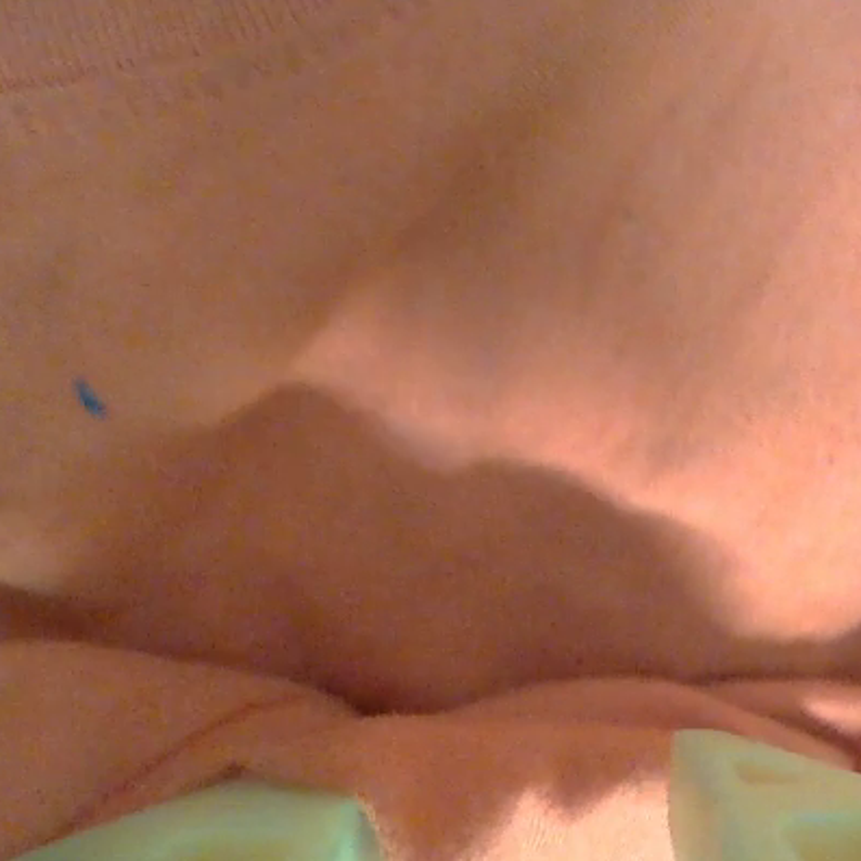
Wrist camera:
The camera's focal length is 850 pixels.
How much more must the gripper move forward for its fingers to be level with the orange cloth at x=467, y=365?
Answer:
The orange cloth at x=467, y=365: 1.1 in.
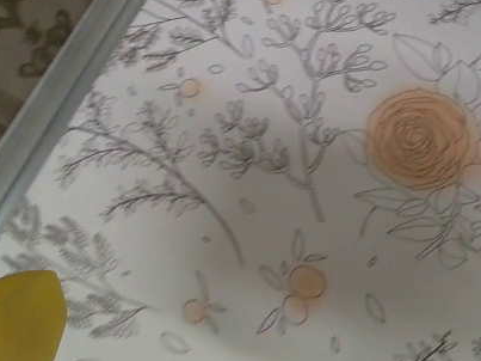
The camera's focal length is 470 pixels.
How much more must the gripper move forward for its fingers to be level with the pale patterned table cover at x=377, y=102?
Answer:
The pale patterned table cover at x=377, y=102: 3.8 in.
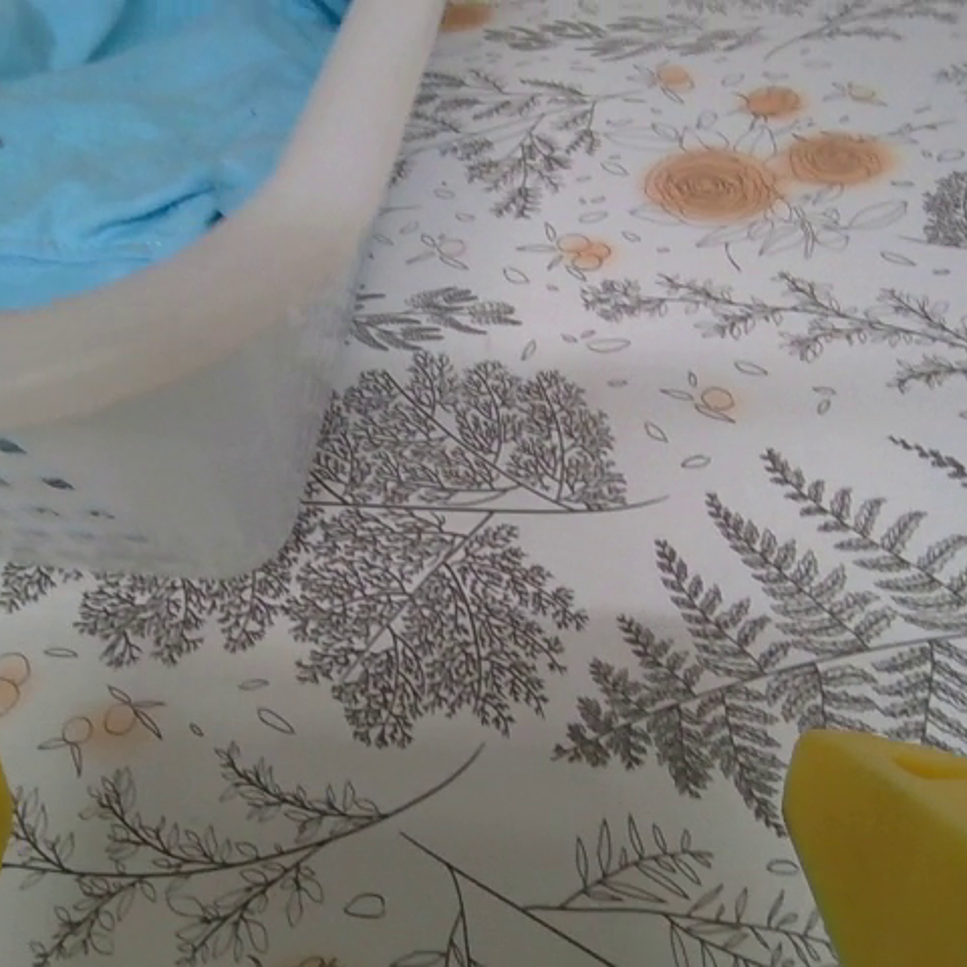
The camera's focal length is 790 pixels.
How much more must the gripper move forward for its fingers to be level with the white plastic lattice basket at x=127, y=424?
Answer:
The white plastic lattice basket at x=127, y=424: 1.1 in.
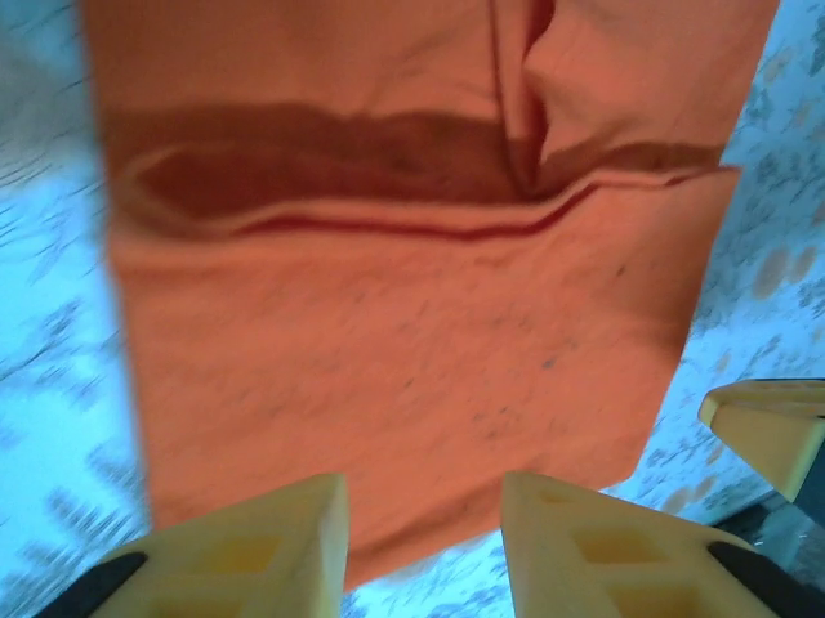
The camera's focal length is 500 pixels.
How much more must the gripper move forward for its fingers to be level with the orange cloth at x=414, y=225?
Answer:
The orange cloth at x=414, y=225: 3.9 in.
